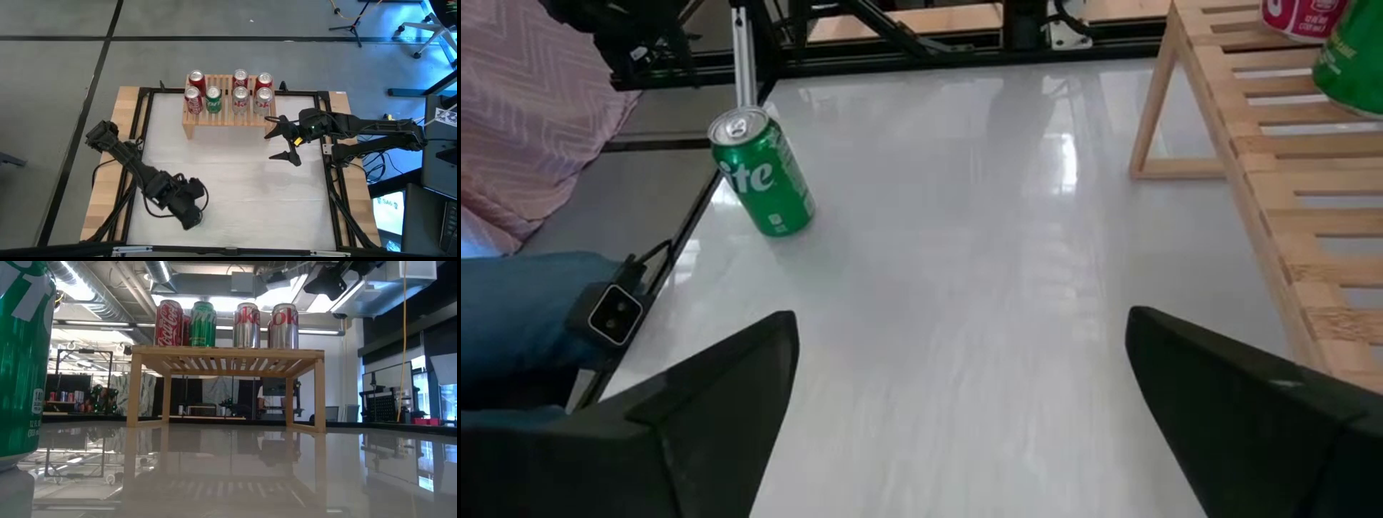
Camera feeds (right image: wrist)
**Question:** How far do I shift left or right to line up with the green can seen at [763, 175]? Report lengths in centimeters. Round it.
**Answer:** left by 15 cm

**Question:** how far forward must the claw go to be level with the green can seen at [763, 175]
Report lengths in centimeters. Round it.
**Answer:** 33 cm

